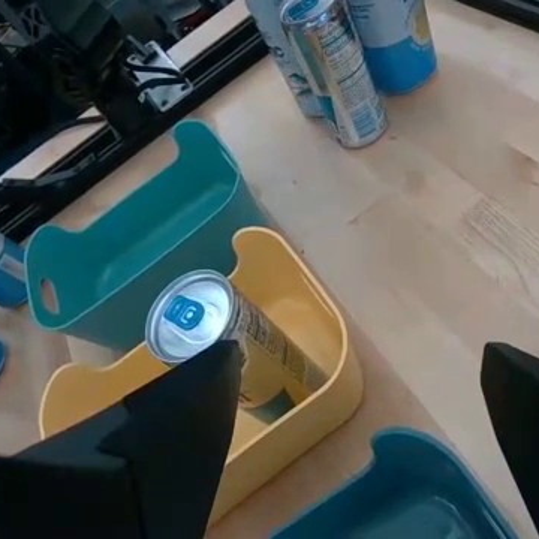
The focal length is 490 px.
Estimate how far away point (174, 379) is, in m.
0.08
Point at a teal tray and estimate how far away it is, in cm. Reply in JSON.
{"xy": [101, 268], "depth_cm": 49.5}
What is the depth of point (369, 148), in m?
0.45
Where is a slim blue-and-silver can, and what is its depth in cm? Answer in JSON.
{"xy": [343, 77], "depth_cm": 39.6}
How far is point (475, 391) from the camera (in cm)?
30.4
